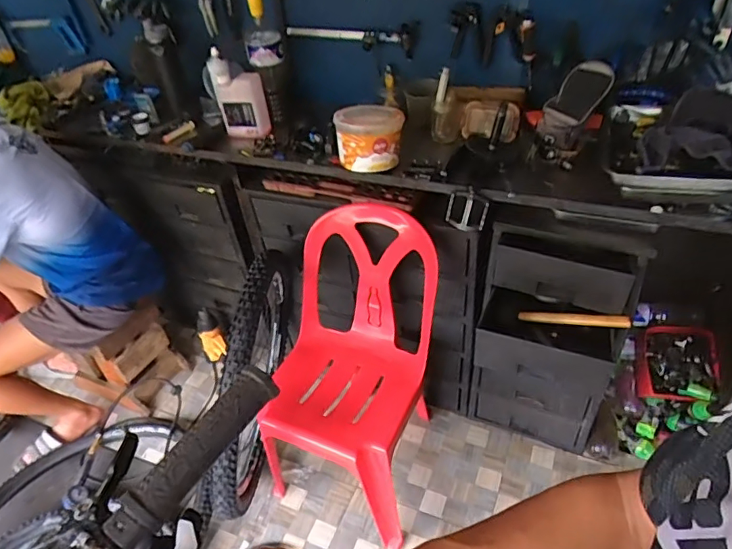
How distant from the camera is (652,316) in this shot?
1483 millimetres

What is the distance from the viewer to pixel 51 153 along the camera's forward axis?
4.830 feet

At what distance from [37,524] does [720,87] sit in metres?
2.122

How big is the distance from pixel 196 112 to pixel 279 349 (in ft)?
2.736

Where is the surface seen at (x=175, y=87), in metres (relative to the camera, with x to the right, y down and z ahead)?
(-0.616, -0.605, 1.633)

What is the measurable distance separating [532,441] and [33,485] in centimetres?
161.3

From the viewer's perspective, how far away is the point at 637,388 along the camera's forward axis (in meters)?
1.470

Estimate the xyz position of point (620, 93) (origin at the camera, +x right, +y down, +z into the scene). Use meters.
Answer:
(0.619, -0.441, 1.230)

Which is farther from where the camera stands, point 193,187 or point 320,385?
point 193,187

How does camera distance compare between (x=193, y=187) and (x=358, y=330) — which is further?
(x=193, y=187)

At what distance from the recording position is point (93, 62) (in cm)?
193.7

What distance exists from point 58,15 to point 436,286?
174.2 cm

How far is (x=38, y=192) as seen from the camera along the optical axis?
1.358 meters

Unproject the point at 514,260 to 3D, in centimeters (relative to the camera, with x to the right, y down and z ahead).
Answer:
(35.5, -3.3, 120.8)

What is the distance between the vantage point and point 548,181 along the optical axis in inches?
46.57

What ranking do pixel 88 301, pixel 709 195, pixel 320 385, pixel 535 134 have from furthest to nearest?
pixel 88 301
pixel 320 385
pixel 535 134
pixel 709 195

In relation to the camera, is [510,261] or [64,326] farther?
[64,326]

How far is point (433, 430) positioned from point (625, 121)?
1051 millimetres

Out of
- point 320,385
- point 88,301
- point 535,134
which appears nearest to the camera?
point 535,134

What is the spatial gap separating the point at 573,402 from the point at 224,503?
0.978 metres

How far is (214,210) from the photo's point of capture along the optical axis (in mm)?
1625

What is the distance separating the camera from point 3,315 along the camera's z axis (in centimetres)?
208.7

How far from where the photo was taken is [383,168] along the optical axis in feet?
4.161
